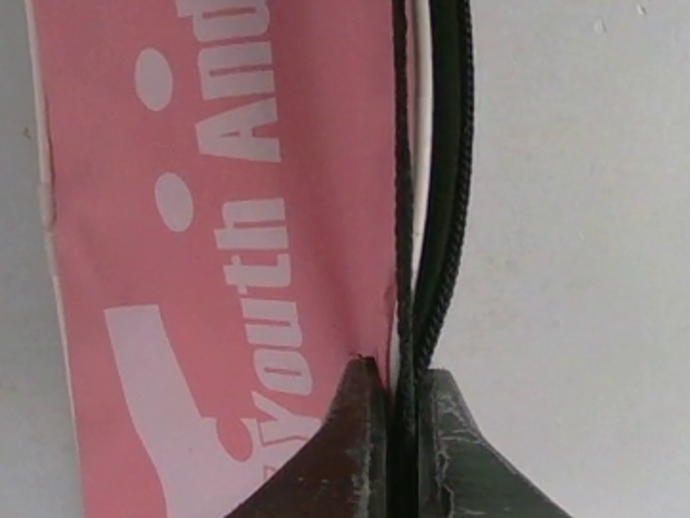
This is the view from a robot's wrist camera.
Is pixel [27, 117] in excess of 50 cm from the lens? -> nope
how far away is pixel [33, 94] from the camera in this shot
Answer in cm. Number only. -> 23.5
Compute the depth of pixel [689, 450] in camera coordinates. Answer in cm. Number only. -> 27.5
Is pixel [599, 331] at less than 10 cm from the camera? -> nope
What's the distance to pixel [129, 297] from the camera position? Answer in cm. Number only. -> 23.2
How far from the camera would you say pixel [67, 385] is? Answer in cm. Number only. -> 25.6
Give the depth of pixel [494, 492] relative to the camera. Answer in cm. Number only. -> 8.5
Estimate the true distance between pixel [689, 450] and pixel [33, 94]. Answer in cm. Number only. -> 23.7
